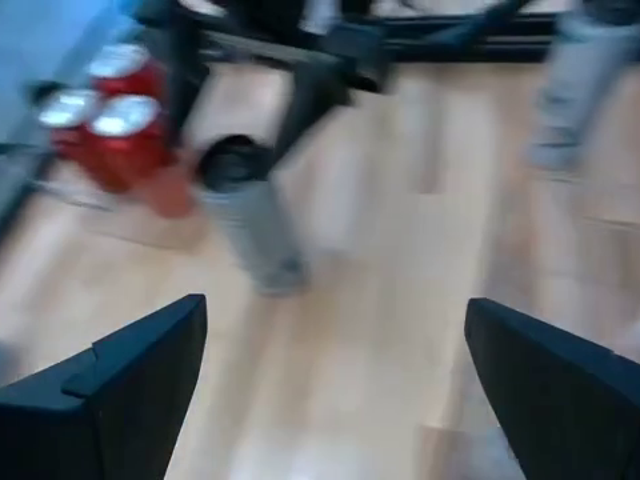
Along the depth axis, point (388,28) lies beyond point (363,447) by 25.5 cm.
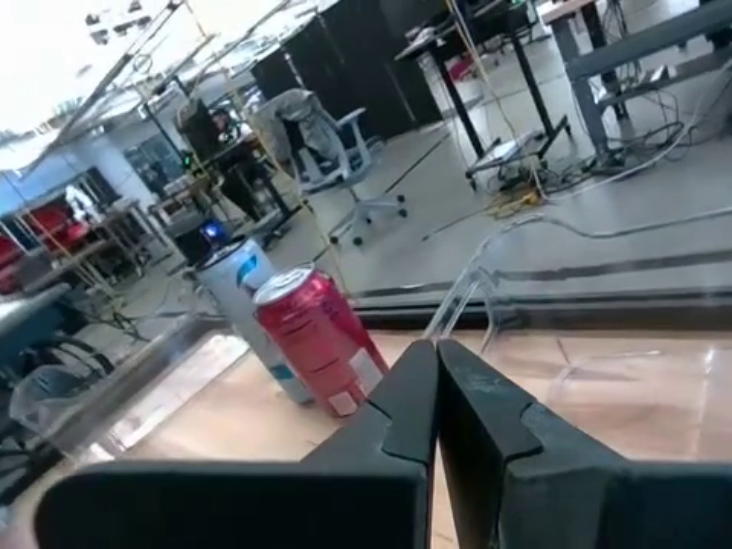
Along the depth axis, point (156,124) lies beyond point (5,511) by 441.7 cm.
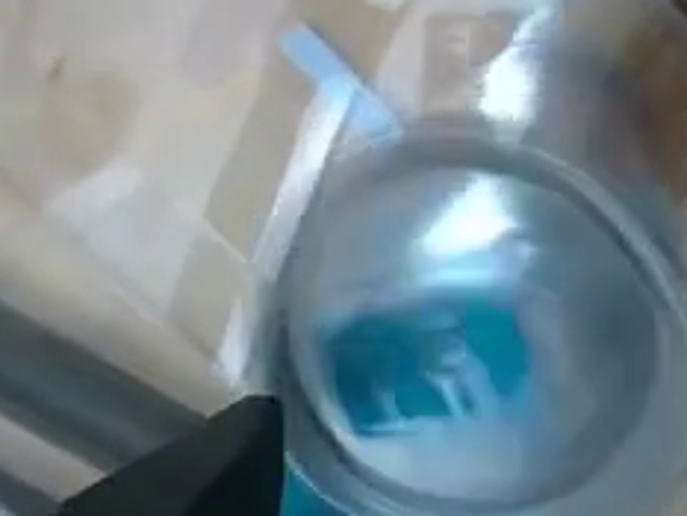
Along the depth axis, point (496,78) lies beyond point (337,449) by 12.7 cm.
